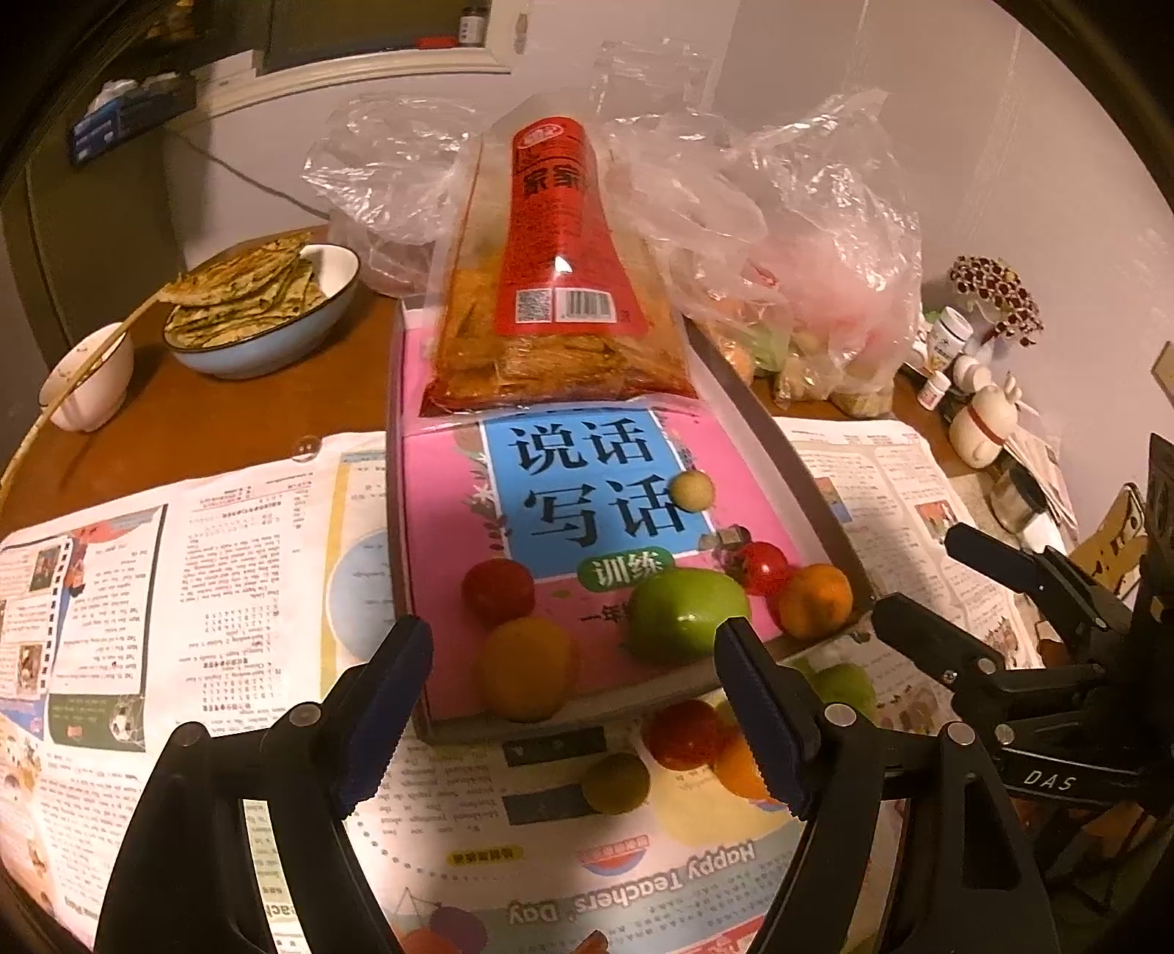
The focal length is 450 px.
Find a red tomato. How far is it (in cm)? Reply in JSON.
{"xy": [499, 588], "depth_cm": 17.9}
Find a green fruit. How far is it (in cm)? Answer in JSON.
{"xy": [679, 607], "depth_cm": 16.9}
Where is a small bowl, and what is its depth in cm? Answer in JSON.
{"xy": [263, 352], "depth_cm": 25.2}
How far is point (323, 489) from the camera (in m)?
0.231
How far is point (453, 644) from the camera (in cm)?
18.4
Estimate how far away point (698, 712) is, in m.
0.165
